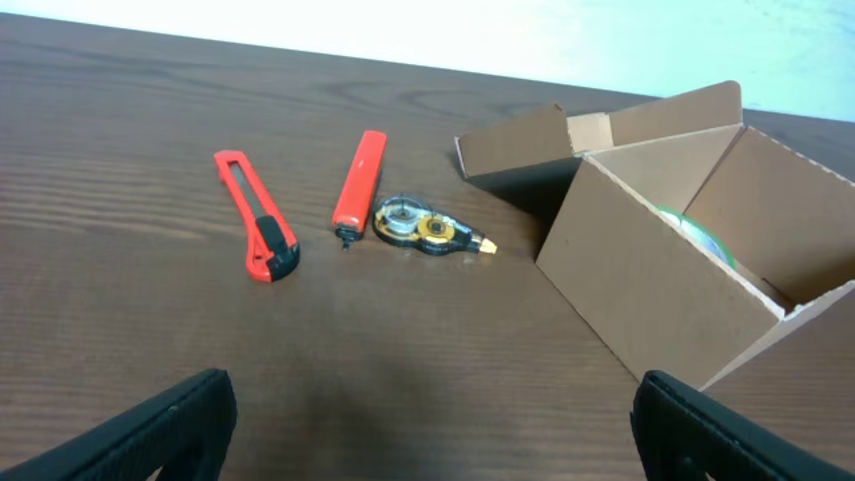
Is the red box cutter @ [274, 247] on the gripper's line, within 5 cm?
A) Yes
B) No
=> B
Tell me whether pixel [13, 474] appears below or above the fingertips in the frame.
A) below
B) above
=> A
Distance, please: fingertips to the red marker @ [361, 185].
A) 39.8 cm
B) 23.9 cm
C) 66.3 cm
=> B
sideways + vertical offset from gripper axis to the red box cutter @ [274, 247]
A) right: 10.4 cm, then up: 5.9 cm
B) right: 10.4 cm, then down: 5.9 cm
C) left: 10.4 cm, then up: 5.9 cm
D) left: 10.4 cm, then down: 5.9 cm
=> D
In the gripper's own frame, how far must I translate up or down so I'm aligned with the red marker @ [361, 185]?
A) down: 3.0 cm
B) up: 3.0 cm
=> A
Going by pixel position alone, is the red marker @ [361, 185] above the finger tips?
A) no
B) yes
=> B
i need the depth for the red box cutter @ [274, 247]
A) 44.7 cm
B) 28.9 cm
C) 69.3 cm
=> B
